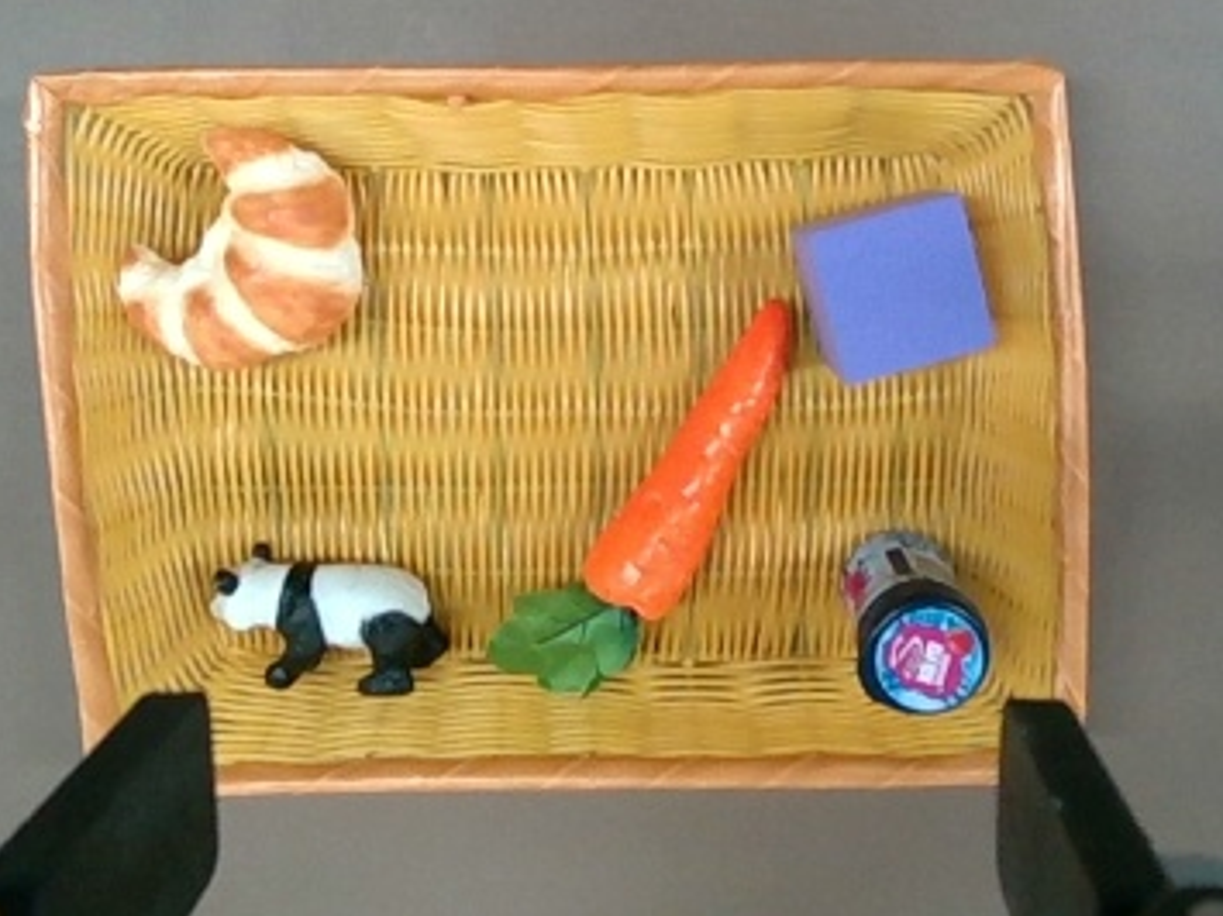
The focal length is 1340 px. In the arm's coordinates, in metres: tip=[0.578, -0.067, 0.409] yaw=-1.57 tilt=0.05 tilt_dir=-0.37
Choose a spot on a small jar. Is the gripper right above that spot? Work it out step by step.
Small jar: pixel (921, 635)
Going straight down, the gripper lands at: (651, 377)
Offset right in the image ~ 0.099 m
Offset up in the image ~ -0.088 m
Image right, in the arm's axes = (cos(yaw), sin(yaw)) = (cos(-1.57), sin(-1.57)) = (0.001, -1.000)
Image up, in the arm's axes = (-sin(yaw), cos(yaw)) = (1.000, 0.001)
Move = offset right * image right + offset up * image up = 0.099 * (0.001, -1.000) + (-0.088) * (1.000, 0.001) = (-0.088, -0.099) m
Goal = tip + move = (0.578, -0.067) + (-0.088, -0.099) = (0.490, -0.166) m
Length of the move = sqrt((-0.088)**2 + (-0.099)**2) = 0.132 m
Lined up (within 0.02 m)? 0.132 >= 0.02, so no
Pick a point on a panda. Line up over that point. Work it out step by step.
Panda: pixel (322, 604)
Going straight down, the gripper lands at: (651, 377)
Offset right in the image ~ -0.136 m
Offset up in the image ~ -0.087 m
Image right, in the arm's axes = (cos(yaw), sin(yaw)) = (cos(-1.57), sin(-1.57)) = (0.001, -1.000)
Image up, in the arm's axes = (-sin(yaw), cos(yaw)) = (1.000, 0.001)
Move = offset right * image right + offset up * image up = -0.136 * (0.001, -1.000) + (-0.087) * (1.000, 0.001) = (-0.087, 0.136) m
Goal = tip + move = (0.578, -0.067) + (-0.087, 0.136) = (0.491, 0.069) m
Length of the move = sqrt((-0.087)**2 + 0.136**2) = 0.161 m
Lined up already (within 0.02 m)? 0.161 >= 0.02, so no
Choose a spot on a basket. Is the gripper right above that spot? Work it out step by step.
Basket: pixel (577, 232)
Going straight down, the gripper lands at: (651, 377)
Offset right in the image ~ -0.030 m
Offset up in the image ~ 0.062 m
Image right, in the arm's axes = (cos(yaw), sin(yaw)) = (cos(-1.57), sin(-1.57)) = (0.001, -1.000)
Image up, in the arm's axes = (-sin(yaw), cos(yaw)) = (1.000, 0.001)
Move = offset right * image right + offset up * image up = -0.030 * (0.001, -1.000) + 0.062 * (1.000, 0.001) = (0.062, 0.030) m
Goal = tip + move = (0.578, -0.067) + (0.062, 0.030) = (0.640, -0.037) m
Length of the move = sqrt(0.062**2 + 0.030**2) = 0.069 m
Lined up (within 0.02 m)? 0.069 >= 0.02, so no
